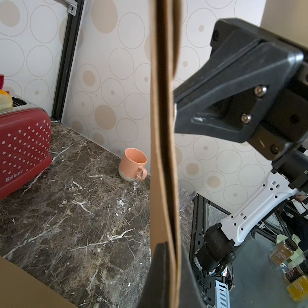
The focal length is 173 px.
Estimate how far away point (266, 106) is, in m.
0.123
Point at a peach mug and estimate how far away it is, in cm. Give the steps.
Position in the image: (133, 165)
Edge pixels: (132, 181), (133, 148)
Size in pixels = sqrt((133 - 132)^2 + (181 - 148)^2) = 33 px
True size: about 11.8 cm
Depth = focal length * true size / size in pixels = 173 * 11.8 / 33 = 61.9 cm
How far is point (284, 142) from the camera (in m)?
0.126
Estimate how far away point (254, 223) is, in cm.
43.6
